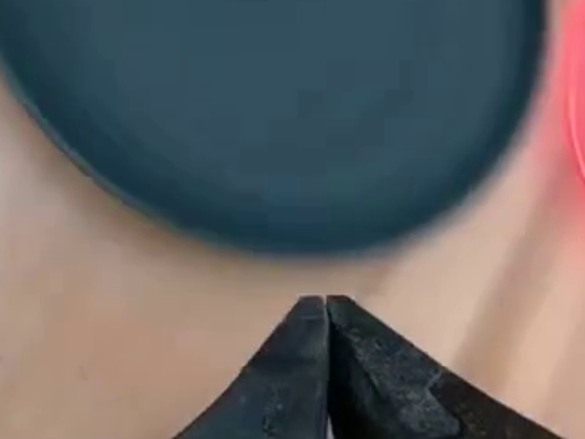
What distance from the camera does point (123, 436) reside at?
173 millimetres

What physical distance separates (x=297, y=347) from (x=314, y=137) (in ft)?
0.403

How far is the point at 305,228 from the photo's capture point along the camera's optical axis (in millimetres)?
177

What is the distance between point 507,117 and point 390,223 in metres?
0.062

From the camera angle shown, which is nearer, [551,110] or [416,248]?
[416,248]

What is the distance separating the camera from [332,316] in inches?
3.62

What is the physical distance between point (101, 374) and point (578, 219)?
20.0 cm

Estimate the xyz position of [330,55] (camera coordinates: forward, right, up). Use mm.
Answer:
(201, 13, 56)

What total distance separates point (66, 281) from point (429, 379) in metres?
0.129

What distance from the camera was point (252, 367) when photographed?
7.3 cm

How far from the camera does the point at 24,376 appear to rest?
16.3 centimetres

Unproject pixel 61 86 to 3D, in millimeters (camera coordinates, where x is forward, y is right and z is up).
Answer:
(153, -61, 35)

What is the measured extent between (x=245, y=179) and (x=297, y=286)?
44mm

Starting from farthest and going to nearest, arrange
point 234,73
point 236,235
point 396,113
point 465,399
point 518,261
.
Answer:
point 518,261 > point 396,113 > point 234,73 > point 236,235 > point 465,399

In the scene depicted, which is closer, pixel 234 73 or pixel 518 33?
pixel 234 73

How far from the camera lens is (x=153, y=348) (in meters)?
0.179

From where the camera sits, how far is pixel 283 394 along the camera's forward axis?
66mm

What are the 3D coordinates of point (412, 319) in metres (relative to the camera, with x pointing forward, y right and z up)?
(0.217, 0.044, -0.037)

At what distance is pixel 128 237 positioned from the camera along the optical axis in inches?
6.99

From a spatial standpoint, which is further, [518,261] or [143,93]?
[518,261]

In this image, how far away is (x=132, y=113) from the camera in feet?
0.544

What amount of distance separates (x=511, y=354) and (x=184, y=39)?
17.0cm

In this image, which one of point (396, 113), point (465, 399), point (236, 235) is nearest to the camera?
point (465, 399)
